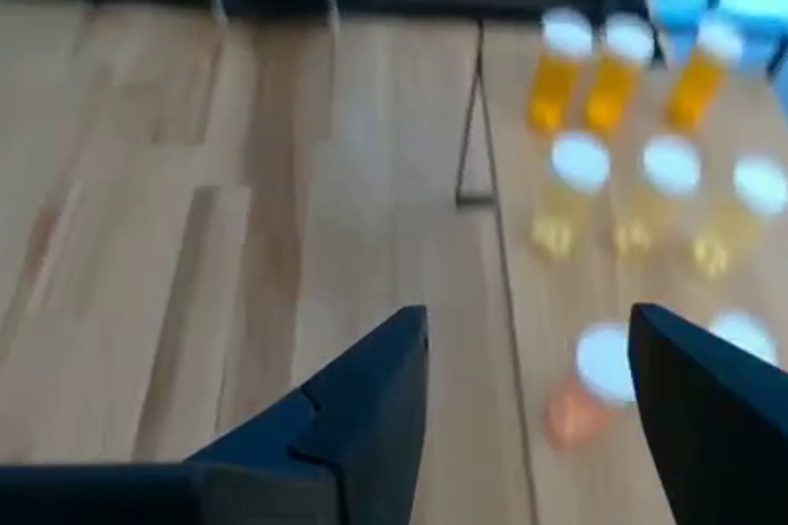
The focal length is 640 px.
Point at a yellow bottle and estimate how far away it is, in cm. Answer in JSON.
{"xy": [568, 34], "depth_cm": 33.1}
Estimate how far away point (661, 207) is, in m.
0.29
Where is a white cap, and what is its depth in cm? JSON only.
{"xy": [604, 366], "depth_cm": 22.0}
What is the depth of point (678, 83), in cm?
37.5
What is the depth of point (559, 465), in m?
0.26
